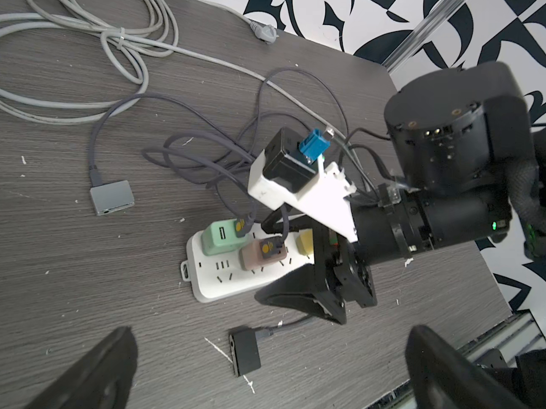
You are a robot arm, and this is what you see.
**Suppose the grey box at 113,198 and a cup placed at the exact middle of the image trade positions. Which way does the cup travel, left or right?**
left

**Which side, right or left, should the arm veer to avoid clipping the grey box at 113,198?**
right

